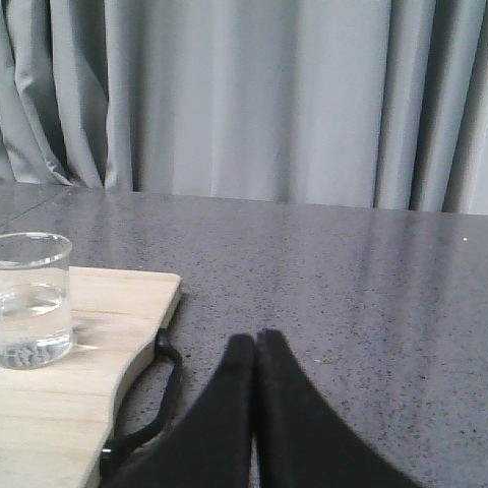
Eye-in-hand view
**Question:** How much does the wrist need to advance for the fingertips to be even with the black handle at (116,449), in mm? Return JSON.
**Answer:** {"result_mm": 76}

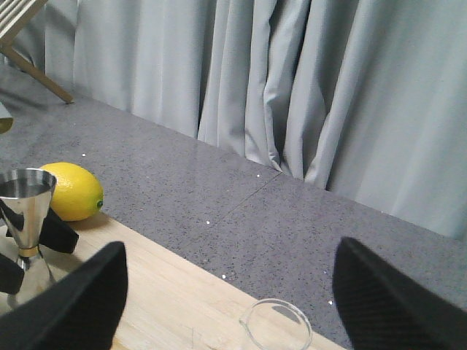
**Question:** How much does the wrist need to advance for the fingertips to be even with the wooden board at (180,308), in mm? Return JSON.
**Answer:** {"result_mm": 167}

